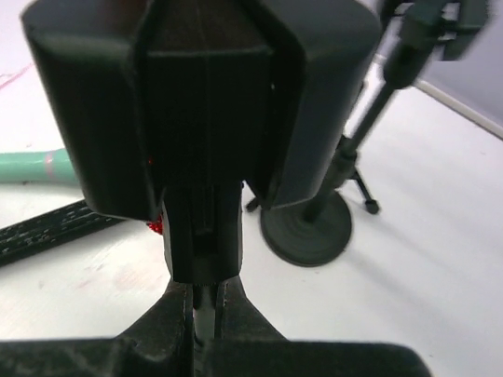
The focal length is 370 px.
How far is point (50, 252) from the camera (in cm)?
41.5
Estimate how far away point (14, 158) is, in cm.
42.2
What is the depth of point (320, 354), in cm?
3.3
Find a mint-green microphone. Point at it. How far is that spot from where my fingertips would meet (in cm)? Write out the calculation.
Where the fingertips would meet: at (211, 273), depth ≈ 14.9 cm
Mint-green microphone: at (50, 167), depth ≈ 41.6 cm
Ahead = object depth − fingertip depth = 41.6 − 14.9 = 26.7 cm
Right of the fingertips ≈ -19.5 cm
Down from the fingertips ≈ -8.6 cm
Total distance = √(ahead² + right² + down²) = √(26.7² + (-19.5)² + (-8.6)²) = 34.2 cm
